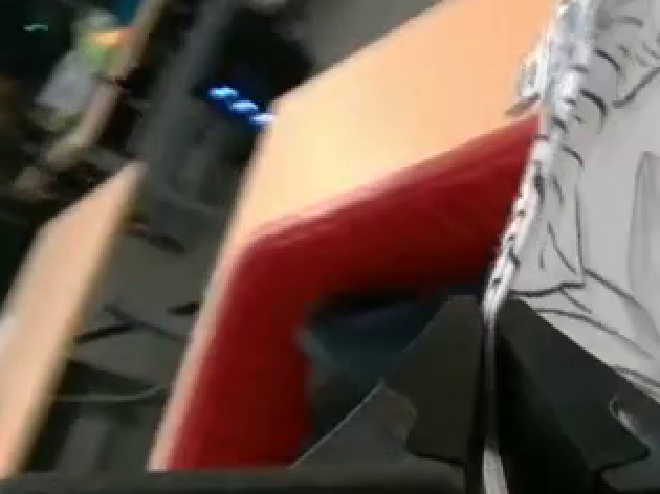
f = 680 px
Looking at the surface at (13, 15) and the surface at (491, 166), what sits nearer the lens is the surface at (491, 166).
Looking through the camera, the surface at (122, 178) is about 221 centimeters away.
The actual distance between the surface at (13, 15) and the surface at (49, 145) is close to 79 centimeters.
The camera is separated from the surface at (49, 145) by 315 centimeters.
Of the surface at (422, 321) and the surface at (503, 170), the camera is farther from the surface at (422, 321).
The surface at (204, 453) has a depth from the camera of 58 centimeters.
